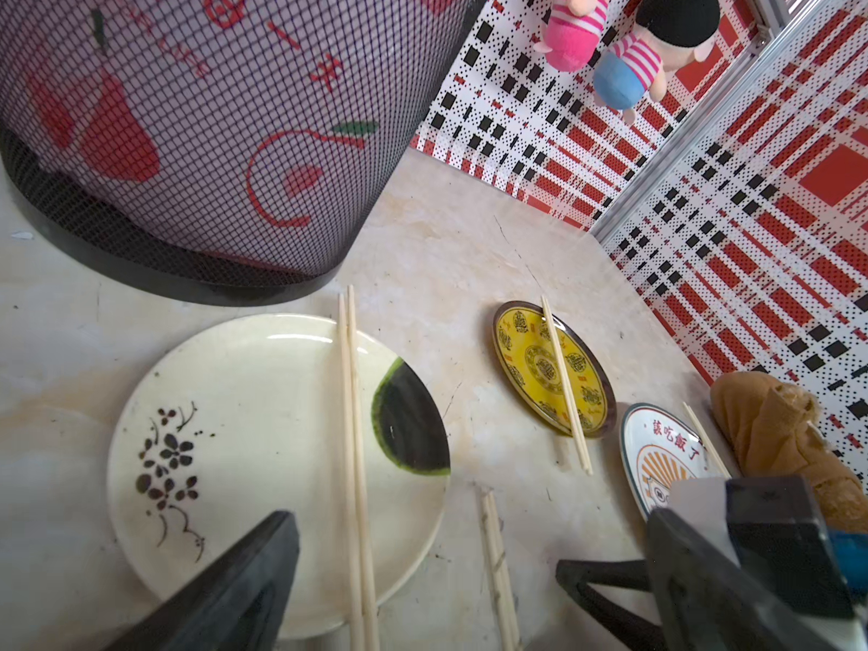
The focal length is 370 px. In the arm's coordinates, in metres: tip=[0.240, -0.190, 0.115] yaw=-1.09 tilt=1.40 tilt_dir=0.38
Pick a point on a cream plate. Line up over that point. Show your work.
Cream plate: pixel (226, 448)
Going straight down, the gripper lands at: (345, 626)
Error right in the picture: about -0.070 m
Error up in the picture: about 0.054 m
Picture right, in the arm's axes = (cos(yaw), sin(yaw)) = (cos(-1.09), sin(-1.09)) = (0.462, -0.887)
Picture up, in the arm's axes = (-sin(yaw), cos(yaw)) = (0.887, 0.462)
Move = error right * picture right + error up * picture up = -0.070 * (0.462, -0.887) + 0.054 * (0.887, 0.462) = (0.016, 0.087) m
Goal = tip + move = (0.240, -0.190) + (0.016, 0.087) = (0.256, -0.103) m
Distance to move = sqrt(0.016^2 + 0.087^2) = 0.088 m
Lined up to begin with (within 0.02 m)? 0.088 >= 0.02, so no
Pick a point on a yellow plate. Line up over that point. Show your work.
Yellow plate: pixel (523, 346)
Going straight down, the gripper lands at: (345, 626)
Error right in the picture: about 0.122 m
Error up in the picture: about 0.230 m
Picture right, in the arm's axes = (cos(yaw), sin(yaw)) = (cos(-1.09), sin(-1.09)) = (0.462, -0.887)
Picture up, in the arm's axes = (-sin(yaw), cos(yaw)) = (0.887, 0.462)
Move = error right * picture right + error up * picture up = 0.122 * (0.462, -0.887) + 0.230 * (0.887, 0.462) = (0.260, -0.002) m
Goal = tip + move = (0.240, -0.190) + (0.260, -0.002) = (0.500, -0.192) m
Distance to move = sqrt(0.260^2 + (-0.002)^2) = 0.260 m
Lined up to begin with (within 0.02 m)? 0.260 >= 0.02, so no
